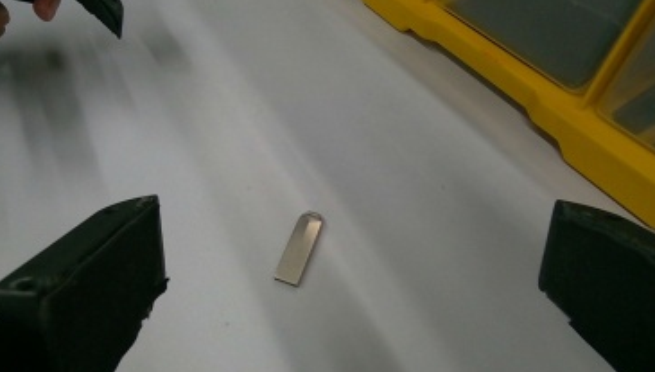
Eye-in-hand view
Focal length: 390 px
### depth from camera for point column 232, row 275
approximately 189 millimeters

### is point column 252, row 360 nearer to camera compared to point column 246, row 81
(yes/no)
yes

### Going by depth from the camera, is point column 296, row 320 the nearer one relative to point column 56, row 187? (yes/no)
yes

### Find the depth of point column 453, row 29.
approximately 244 millimeters

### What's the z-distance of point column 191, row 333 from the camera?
approximately 174 millimeters

